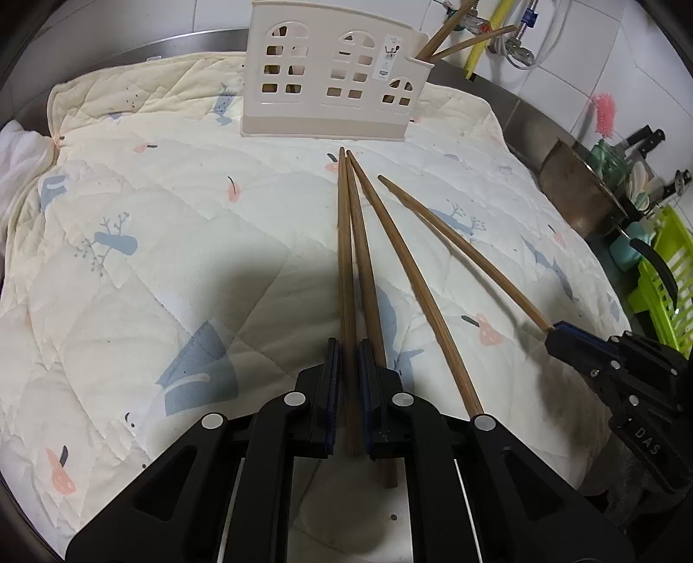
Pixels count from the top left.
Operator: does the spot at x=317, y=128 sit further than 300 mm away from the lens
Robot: no
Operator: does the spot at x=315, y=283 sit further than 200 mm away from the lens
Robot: no
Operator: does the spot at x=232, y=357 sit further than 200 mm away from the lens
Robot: no
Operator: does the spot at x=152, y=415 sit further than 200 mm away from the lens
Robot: no
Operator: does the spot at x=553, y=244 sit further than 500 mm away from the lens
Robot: no
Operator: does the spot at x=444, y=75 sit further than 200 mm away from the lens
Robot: yes
